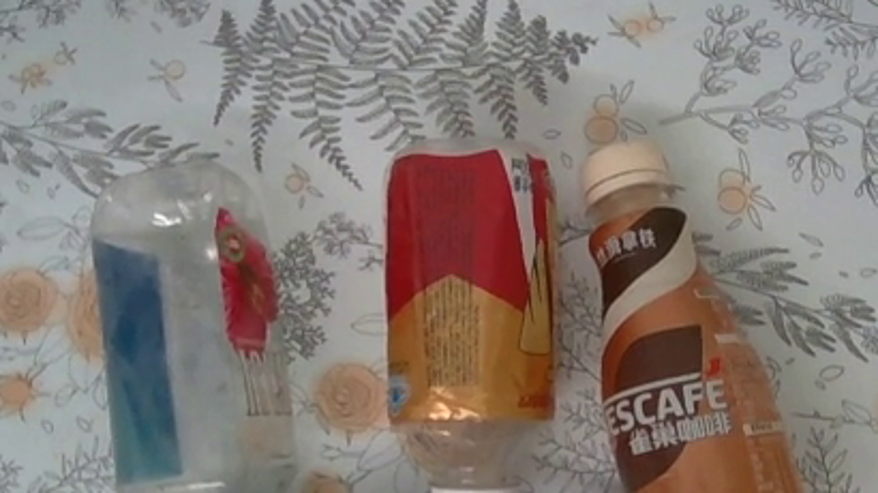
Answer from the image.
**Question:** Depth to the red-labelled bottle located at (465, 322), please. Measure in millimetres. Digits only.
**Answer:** 271

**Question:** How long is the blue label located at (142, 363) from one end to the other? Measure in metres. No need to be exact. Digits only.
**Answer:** 0.08

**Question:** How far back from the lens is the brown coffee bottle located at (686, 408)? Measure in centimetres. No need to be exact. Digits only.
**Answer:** 26

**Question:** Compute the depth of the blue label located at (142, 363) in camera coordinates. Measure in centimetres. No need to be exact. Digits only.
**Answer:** 29

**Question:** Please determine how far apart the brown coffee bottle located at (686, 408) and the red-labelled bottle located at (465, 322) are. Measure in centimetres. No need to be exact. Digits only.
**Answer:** 7

